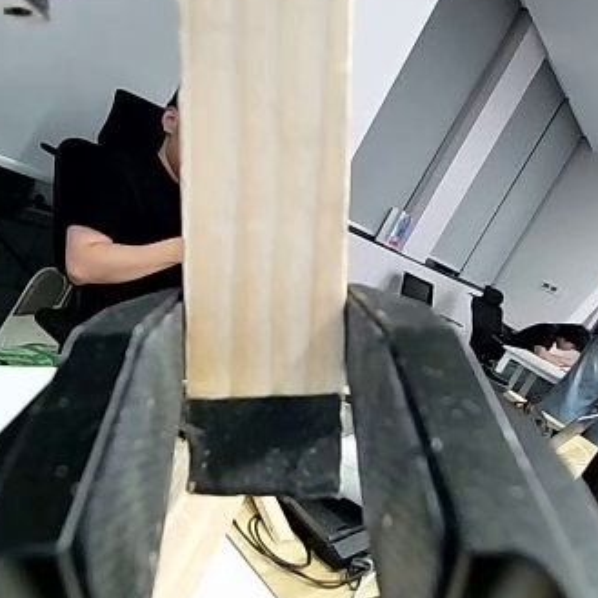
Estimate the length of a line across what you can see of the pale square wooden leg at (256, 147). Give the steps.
True size ≈ 2.9 cm
Endpoints: (182, 147), (348, 147)
Size in pixels = 348 − 182 = 166 px
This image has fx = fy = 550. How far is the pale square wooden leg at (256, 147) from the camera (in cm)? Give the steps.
Depth = focal length × true size / size in pixels = 550 × 2.9 / 166 = 9.6 cm
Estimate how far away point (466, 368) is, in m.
0.068
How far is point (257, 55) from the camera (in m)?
0.093
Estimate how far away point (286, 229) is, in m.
0.097
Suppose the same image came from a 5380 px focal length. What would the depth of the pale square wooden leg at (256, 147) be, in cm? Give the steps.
Depth = focal length × true size / size in pixels = 5380 × 2.9 / 166 = 94.0 cm
